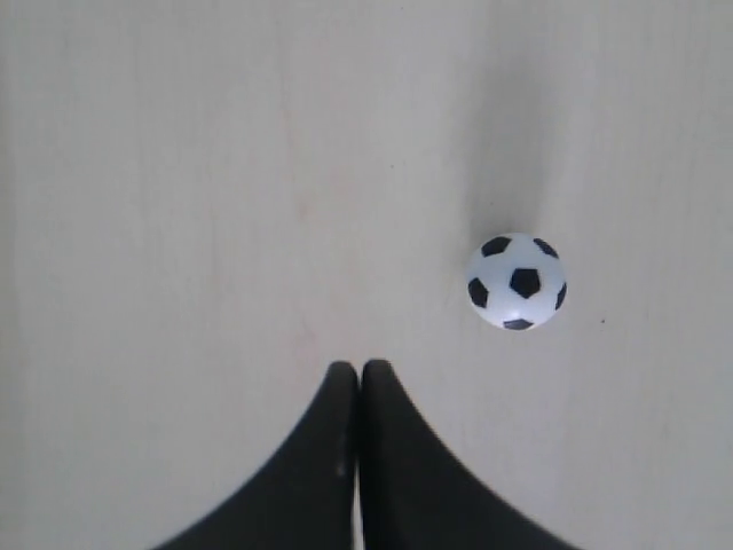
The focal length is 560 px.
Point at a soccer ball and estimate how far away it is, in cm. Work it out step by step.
Position in the image: (518, 287)
Opposite edges: (467, 281), (565, 281)
Apparent span = 565 - 467 = 98 px
Real span: about 3.3 cm
Distance = focal length * real span / apparent span = 560 * 3.3 / 98 = 18.9 cm
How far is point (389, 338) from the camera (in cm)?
22.6
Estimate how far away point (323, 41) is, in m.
0.206
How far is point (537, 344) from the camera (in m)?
0.231
